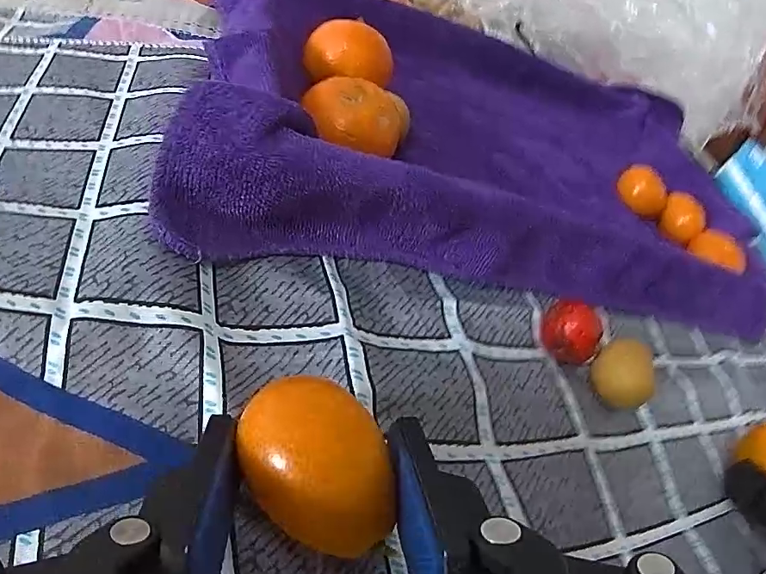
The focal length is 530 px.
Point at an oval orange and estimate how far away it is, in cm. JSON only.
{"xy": [310, 450], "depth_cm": 10.0}
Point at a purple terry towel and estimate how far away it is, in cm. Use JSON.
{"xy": [515, 151], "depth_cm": 27.8}
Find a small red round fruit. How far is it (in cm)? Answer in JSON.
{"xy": [572, 330], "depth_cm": 17.3}
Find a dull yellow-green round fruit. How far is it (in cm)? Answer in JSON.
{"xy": [620, 373], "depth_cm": 16.5}
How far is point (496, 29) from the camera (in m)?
0.357
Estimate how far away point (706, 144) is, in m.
0.590
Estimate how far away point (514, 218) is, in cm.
17.4
